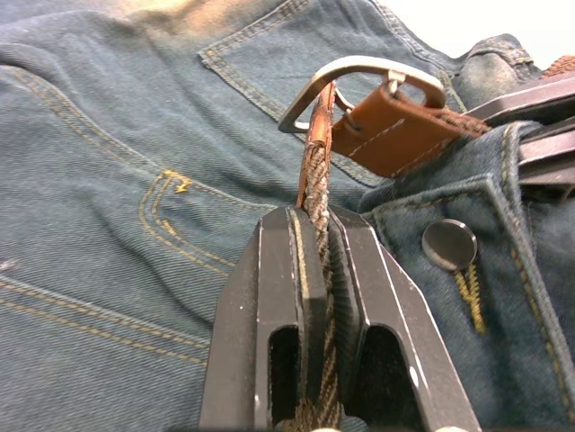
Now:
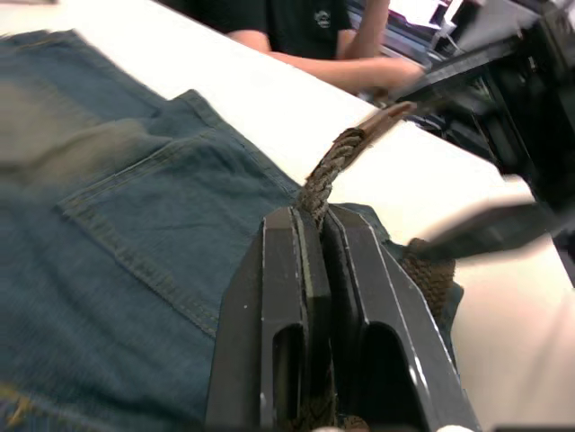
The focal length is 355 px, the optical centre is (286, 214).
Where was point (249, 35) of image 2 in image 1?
out of view
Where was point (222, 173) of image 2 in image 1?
[343, 31]
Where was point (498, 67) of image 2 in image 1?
out of view
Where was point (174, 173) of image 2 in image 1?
[295, 32]
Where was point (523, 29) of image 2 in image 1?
out of view
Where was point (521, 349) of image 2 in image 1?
out of view
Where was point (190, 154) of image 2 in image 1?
[310, 14]
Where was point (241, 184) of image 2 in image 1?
[363, 41]
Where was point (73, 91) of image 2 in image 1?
out of view
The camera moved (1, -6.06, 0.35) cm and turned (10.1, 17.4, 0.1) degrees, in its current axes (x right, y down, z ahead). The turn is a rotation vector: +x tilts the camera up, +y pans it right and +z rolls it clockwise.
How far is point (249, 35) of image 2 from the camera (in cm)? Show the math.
Same point in image 1: out of view, so can't triangulate
Estimated depth ≈ 75.3 cm
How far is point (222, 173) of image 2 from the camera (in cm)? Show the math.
Same point in image 1: (343, 31)
Lens distortion: small
Without the rotation = (343, 31) rotated by (-10.1, -17.4, -0.1) degrees = (234, 105)
Disparity in y = 105 - 173 = -68 px
Pixels from centre = 105 - 214 = -109 px
Depth = (focal length · move down - pixels from centre · move ahead) / disparity = (355 · (-6.06) - (-109) · 0.35) / (-68) = (-2151.3 - (-38.15)) / (-68) = -2113.15 / (-68) = 31.1 cm
